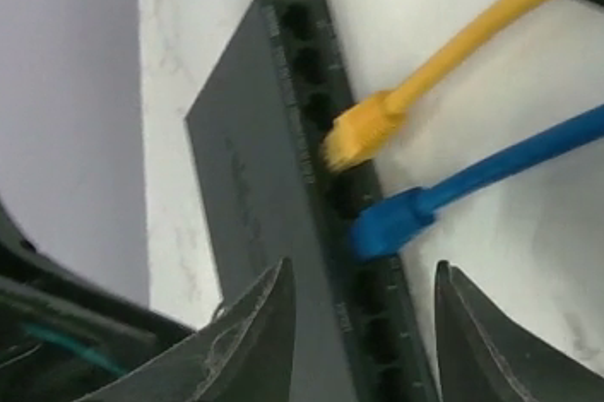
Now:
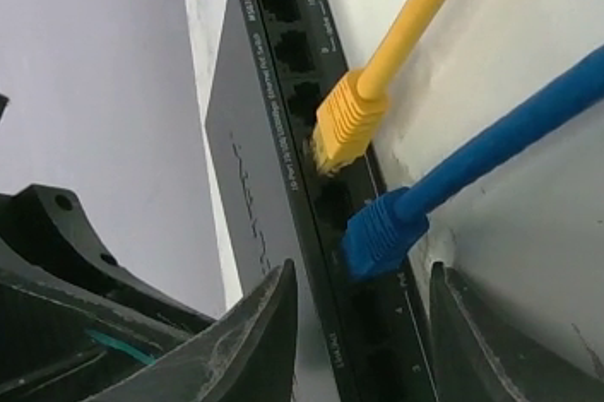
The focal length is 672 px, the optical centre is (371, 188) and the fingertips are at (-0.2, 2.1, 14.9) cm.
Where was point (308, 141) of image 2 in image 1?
[321, 143]
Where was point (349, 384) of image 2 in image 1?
[353, 344]
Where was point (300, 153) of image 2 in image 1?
[313, 152]
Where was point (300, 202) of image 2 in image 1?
[313, 194]
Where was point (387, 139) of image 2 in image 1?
[390, 147]
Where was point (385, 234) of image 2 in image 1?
[400, 224]
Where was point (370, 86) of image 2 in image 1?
[398, 105]
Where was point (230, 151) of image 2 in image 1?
[221, 146]
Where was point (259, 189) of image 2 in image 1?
[259, 181]
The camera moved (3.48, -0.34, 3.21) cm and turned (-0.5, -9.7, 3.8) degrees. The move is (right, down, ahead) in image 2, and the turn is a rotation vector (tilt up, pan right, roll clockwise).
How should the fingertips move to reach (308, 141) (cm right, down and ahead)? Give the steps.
In image 1: (321, 143)
Lens distortion: small
Corrected for the turn = (321, 143) rotated by (0.5, 9.7, -3.8) degrees = (432, 137)
Disparity in x = 432 - 308 = 124 px
Pixels from centre = 432 - 371 = 61 px
Depth = (focal length * move right - pixels from centre * move ahead) / disparity = (672 * 3.48 - 61 * 3.21) / 124 = (2338.56 - 195.81) / 124 = 2142.75 / 124 = 17.3 cm
Right of the camera = (x - centre x) * depth / focal length = (308 - 371) * 17.3 / 672 = -1.6 cm
Down from the camera = (y - centre y) * depth / focal length = (141 - 188) * 17.3 / 672 = -1.2 cm
From the fingertips = (right, down, depth) - fingertips = (-1.6, -1.2, 17.3) - (-0.2, 2.1, 14.9) = (-1.4, -3.3, 2.4) cm
Between the fingers? no
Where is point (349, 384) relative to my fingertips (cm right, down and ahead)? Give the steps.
In image 1: (353, 344)
Lens distortion: small
Corrected for the turn = (353, 344) rotated by (0.5, 9.7, -3.8) degrees = (478, 337)
Disparity in x = 478 - 349 = 129 px
Pixels from centre = 478 - 371 = 107 px
Depth = (focal length * move right - pixels from centre * move ahead) / disparity = (672 * 3.48 - 107 * 3.21) / 129 = (2338.56 - 343.47) / 129 = 1995.09 / 129 = 15.5 cm
Right of the camera = (x - centre x) * depth / focal length = (349 - 371) * 15.5 / 672 = -0.5 cm
Down from the camera = (y - centre y) * depth / focal length = (384 - 188) * 15.5 / 672 = 4.5 cm
From the fingertips = (right, down, depth) - fingertips = (-0.5, 4.5, 15.5) - (-0.2, 2.1, 14.9) = (-0.3, 2.4, 0.6) cm
Between the fingers? no
